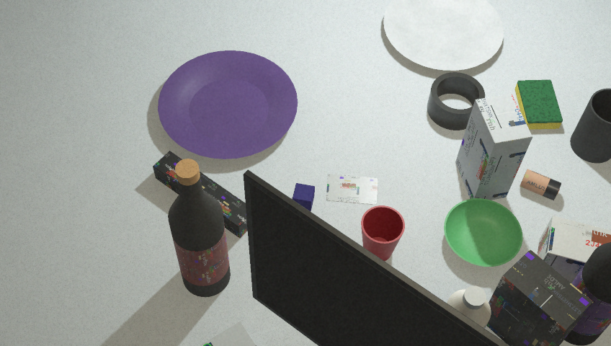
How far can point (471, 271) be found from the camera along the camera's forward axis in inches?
49.35

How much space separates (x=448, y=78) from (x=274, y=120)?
0.33 metres

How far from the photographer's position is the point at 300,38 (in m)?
1.53

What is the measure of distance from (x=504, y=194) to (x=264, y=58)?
505mm

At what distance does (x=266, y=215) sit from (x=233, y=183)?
0.46m

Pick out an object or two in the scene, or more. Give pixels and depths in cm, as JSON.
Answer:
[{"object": "cube", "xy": [304, 195], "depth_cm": 128.8}, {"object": "bowl", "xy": [483, 232], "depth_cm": 129.0}]

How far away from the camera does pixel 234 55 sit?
147.3 centimetres

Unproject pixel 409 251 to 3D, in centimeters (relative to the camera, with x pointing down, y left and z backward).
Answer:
(12.8, -17.0, -127.1)

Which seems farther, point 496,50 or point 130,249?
point 496,50

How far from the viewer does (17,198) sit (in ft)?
4.30

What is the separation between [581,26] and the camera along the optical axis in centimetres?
156.6

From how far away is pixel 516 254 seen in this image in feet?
4.08

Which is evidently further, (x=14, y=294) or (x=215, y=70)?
(x=215, y=70)

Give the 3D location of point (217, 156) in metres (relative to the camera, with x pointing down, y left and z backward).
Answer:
(-0.028, 0.150, -1.339)

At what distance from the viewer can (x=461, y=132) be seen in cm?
141.0

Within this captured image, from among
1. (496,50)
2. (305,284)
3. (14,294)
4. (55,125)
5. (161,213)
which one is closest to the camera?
(305,284)

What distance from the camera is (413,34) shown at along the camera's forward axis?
153.7cm

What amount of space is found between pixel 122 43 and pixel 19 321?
0.58 metres
